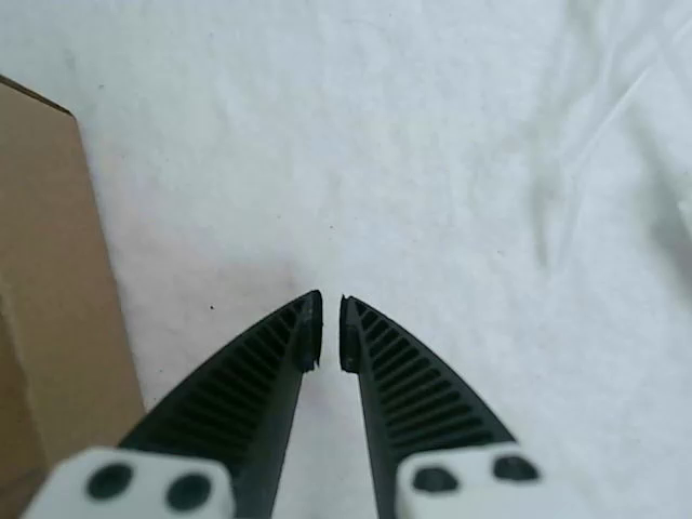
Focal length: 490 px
### Quick one: depth of point <69, 84> (mm)?
163 millimetres

### Depth of point <174, 149> from the viewer (mm)?
162 millimetres

### Range to point <327, 134> (mm)?
160 millimetres

### Depth reading at point <72, 300> (mm)?
132 millimetres

